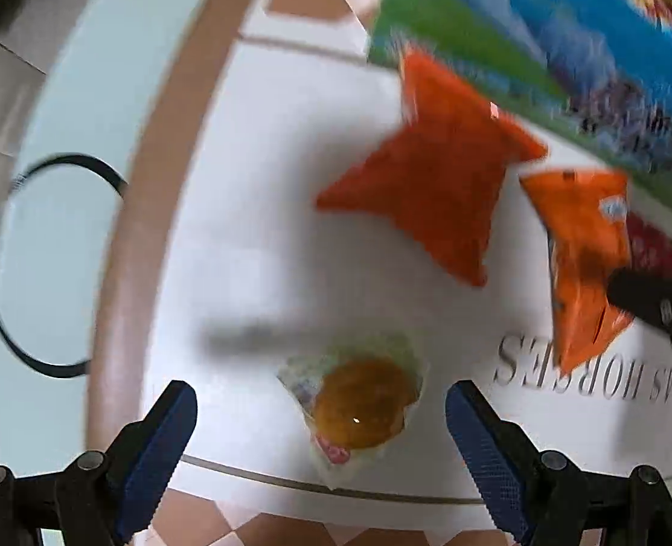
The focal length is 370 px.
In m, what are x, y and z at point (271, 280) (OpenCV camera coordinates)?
(-0.030, 0.003, 0.171)

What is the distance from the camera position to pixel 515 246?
0.18 m

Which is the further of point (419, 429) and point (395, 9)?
point (419, 429)

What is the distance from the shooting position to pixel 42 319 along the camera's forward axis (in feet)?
0.53

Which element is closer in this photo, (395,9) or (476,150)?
(395,9)

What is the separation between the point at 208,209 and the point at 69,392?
0.439ft

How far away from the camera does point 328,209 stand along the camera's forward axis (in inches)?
6.80

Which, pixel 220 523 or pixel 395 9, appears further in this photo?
pixel 220 523

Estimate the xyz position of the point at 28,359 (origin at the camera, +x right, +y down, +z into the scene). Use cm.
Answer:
(-18.4, 5.1, 16.1)

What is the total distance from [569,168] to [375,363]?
15.7 cm

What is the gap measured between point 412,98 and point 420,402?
148mm

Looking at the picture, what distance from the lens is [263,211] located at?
17.1 centimetres

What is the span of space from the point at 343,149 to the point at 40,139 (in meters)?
0.19

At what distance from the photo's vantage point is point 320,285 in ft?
0.57

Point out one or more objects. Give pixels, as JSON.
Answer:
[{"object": "clear-wrapped round orange pastry", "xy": [358, 404]}]

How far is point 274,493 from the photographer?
0.551 ft

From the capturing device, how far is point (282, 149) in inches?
6.80

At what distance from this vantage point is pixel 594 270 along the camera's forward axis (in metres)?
0.17
